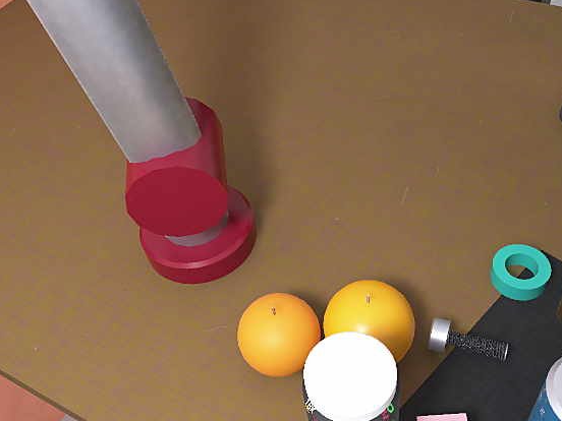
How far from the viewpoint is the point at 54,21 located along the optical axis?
1.521 ft

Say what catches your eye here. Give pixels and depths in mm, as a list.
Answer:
- jar (352,411): 393 mm

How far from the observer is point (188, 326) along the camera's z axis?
63.2 centimetres

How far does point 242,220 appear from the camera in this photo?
67.2 cm

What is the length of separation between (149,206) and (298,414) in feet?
0.76

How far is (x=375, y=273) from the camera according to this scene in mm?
648

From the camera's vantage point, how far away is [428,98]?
0.82m

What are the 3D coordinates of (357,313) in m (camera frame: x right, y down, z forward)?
(0.065, 0.088, 0.532)

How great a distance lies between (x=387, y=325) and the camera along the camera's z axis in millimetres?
527

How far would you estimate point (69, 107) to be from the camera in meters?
0.90

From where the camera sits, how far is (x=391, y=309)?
0.53 m

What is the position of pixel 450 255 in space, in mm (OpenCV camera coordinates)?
(177, 47, 651)

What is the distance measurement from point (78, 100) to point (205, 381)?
498 millimetres
